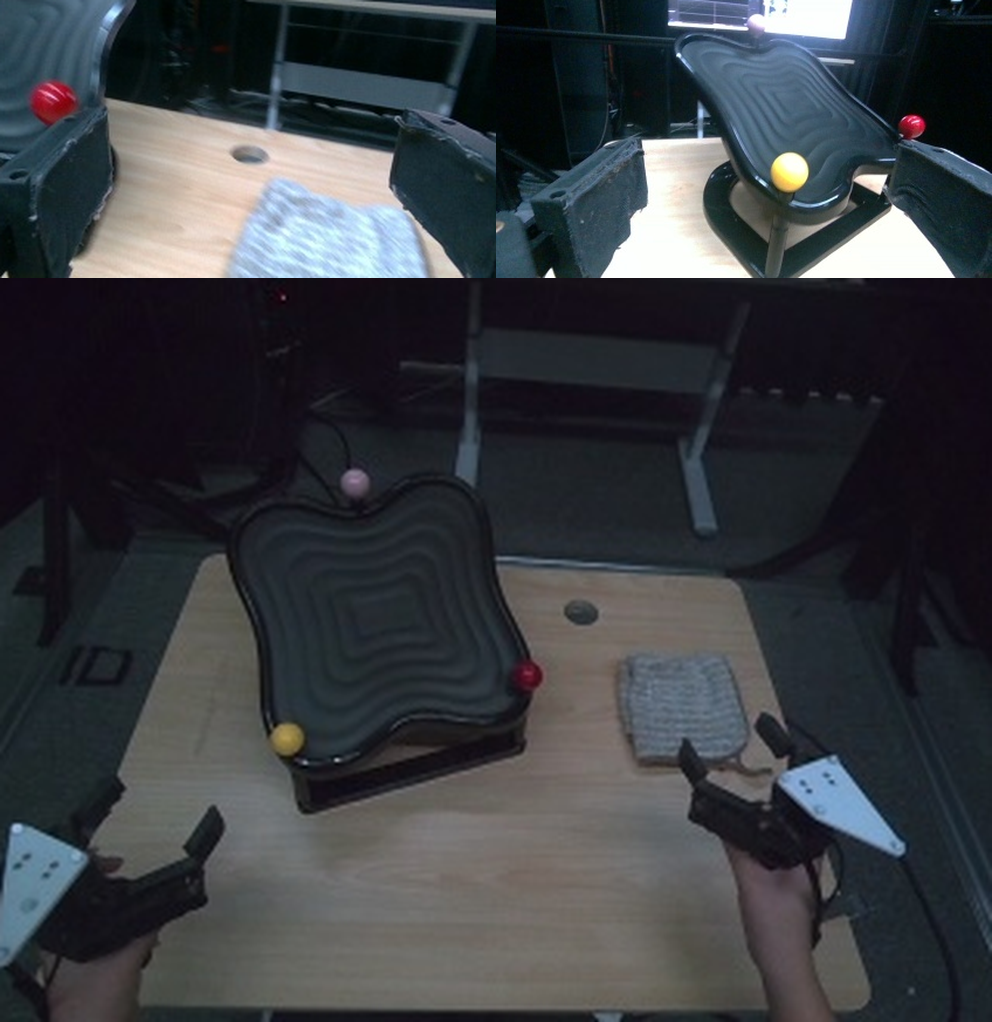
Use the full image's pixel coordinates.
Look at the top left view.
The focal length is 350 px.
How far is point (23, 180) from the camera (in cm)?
6.1
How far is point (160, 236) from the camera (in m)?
0.327
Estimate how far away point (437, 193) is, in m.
0.078
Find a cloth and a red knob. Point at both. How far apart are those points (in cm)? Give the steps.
Cloth: pixel (325, 248), depth ≈ 29.6 cm
Red knob: pixel (53, 102), depth ≈ 24.4 cm
Offset in the image plane ≈ 24.1 cm
Depth offset = 29.6 − 24.4 = 5.2 cm
Distance = √(offset in the image plane² + depth offset²) = √(24.1² + 5.2²) = 24.7 cm
